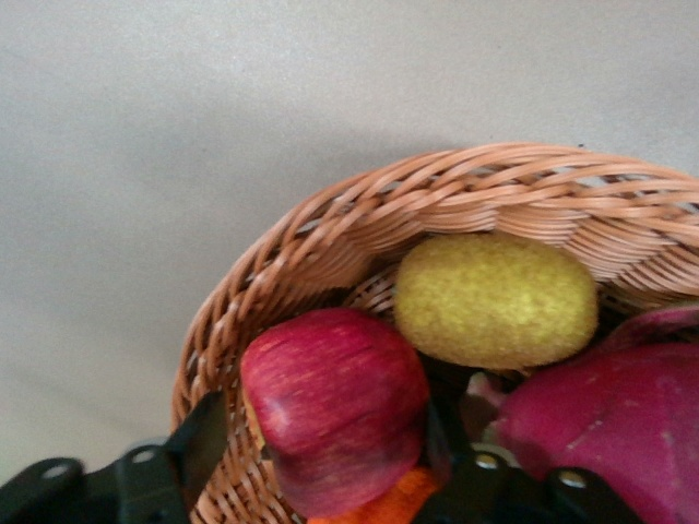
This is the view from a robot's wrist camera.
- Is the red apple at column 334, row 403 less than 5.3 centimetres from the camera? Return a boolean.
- False
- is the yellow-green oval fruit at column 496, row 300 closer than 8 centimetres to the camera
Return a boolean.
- False
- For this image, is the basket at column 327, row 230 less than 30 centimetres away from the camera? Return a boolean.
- True
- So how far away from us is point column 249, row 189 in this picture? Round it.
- 21 centimetres.
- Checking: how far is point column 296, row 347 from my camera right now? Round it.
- 14 centimetres.
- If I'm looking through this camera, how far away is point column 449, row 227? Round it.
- 15 centimetres.
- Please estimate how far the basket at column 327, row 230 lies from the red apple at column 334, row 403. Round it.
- 5 centimetres.
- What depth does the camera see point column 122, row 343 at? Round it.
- 25 centimetres.
